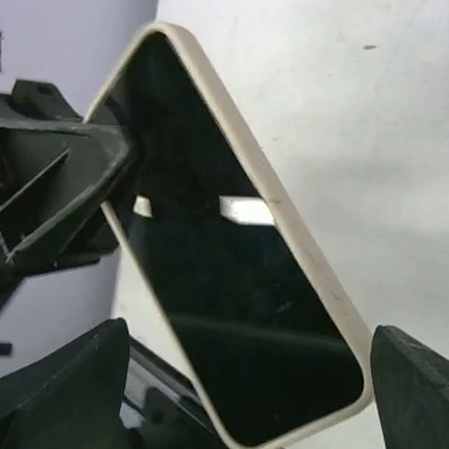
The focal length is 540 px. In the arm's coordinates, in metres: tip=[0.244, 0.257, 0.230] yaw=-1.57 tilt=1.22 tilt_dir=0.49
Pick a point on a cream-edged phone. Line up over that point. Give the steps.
Cream-edged phone: at (270, 333)
Going straight down, the gripper lands at: (316, 334)
Gap right in the picture ≈ -0.019 m
Gap up in the picture ≈ 0.000 m
Picture right, in the arm's axes = (cos(yaw), sin(yaw)) = (cos(-1.57), sin(-1.57)) = (0.001, -1.000)
Picture up, in the arm's axes = (-sin(yaw), cos(yaw)) = (1.000, 0.001)
Move = gap right * picture right + gap up * picture up = -0.019 * (0.001, -1.000) + 0.000 * (1.000, 0.001) = (0.000, 0.019) m
New position = tip + move = (0.244, 0.257) + (0.000, 0.019) = (0.244, 0.276) m
Distance to move = sqrt(0.000^2 + 0.019^2) = 0.019 m
Lined up before moving (within 0.02 m)? 0.019 < 0.02, so yes
